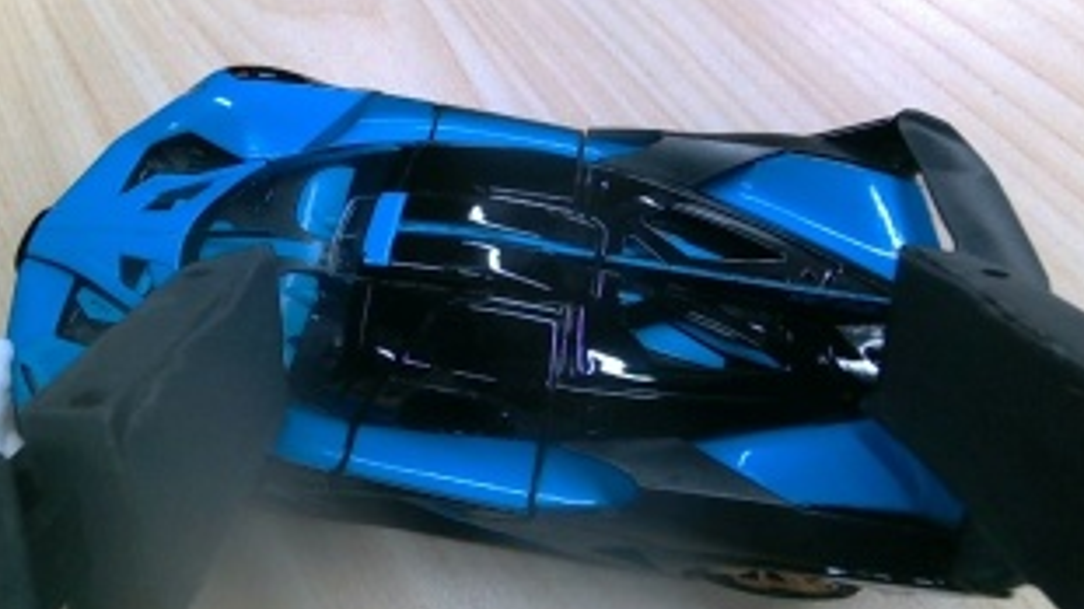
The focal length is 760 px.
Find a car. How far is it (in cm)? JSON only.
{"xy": [582, 306], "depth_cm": 9.8}
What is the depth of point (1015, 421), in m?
0.067
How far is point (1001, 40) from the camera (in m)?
0.173
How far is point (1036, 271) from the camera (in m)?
0.088
